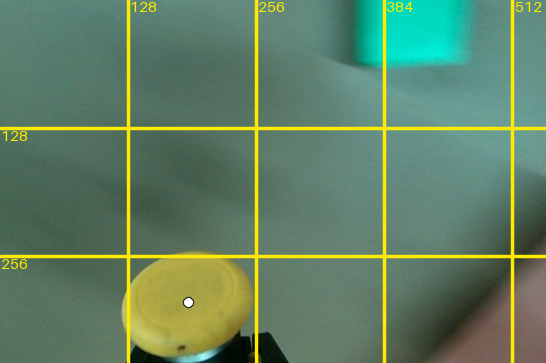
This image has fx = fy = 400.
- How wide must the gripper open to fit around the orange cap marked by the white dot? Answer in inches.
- About 1.7 inches
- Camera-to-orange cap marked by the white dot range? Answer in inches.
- About 5.0 inches
